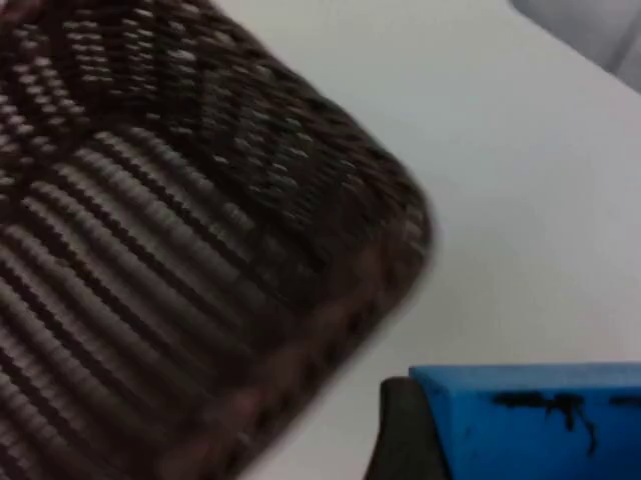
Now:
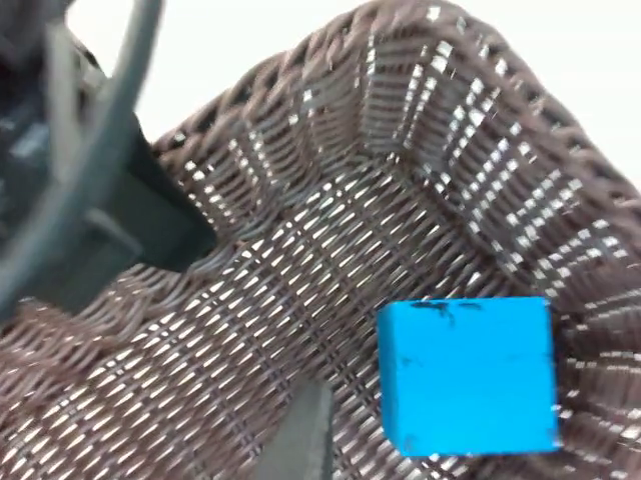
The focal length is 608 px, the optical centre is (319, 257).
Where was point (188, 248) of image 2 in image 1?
moved
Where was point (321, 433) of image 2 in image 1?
on the gripper
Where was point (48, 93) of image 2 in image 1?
out of view
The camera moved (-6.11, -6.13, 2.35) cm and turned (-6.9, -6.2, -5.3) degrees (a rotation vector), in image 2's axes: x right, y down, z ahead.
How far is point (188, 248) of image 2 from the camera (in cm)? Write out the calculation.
In image 1: it moved, so can't triangulate
Depth ≈ 22.3 cm
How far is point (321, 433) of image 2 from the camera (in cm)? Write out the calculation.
In image 1: it moves with the camera, so can't triangulate
Depth ≈ 9.1 cm
